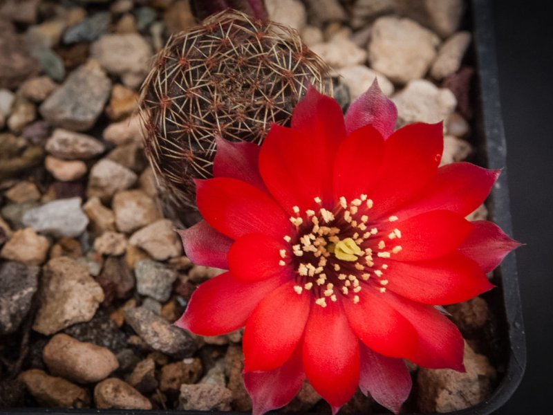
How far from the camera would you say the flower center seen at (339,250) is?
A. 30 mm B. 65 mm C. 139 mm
C.
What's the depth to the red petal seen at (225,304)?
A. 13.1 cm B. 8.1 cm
A.
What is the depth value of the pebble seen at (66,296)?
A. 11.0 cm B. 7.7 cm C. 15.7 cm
C.
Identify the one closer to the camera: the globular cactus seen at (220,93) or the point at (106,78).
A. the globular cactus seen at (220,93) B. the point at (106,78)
A.
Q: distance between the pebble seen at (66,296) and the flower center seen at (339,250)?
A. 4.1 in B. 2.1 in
B.
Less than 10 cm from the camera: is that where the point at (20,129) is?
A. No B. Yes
A.
